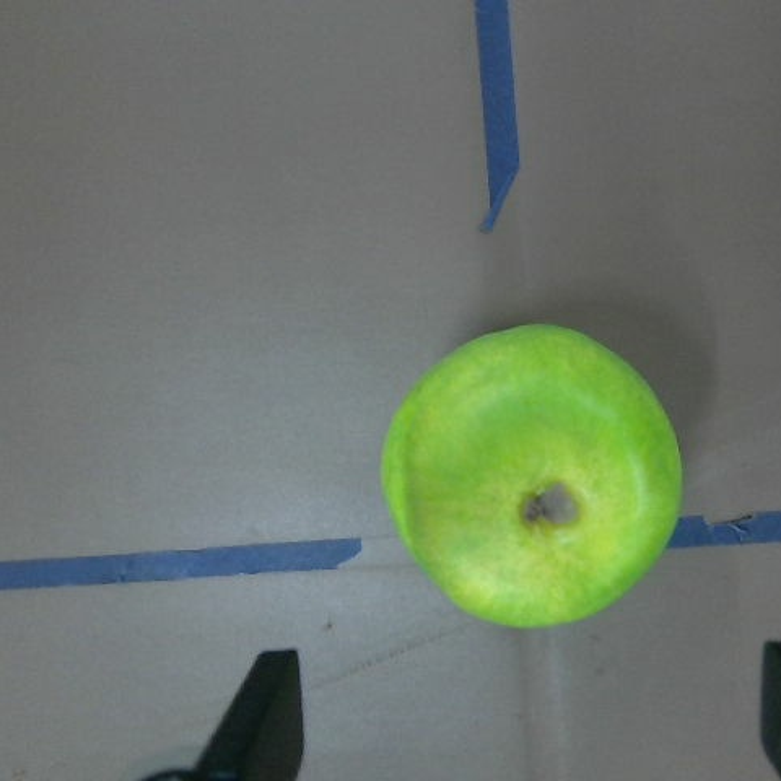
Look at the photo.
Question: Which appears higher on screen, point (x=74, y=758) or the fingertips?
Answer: The fingertips

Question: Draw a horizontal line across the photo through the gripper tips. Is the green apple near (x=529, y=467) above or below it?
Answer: Above

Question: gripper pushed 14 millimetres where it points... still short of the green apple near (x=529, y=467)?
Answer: Yes

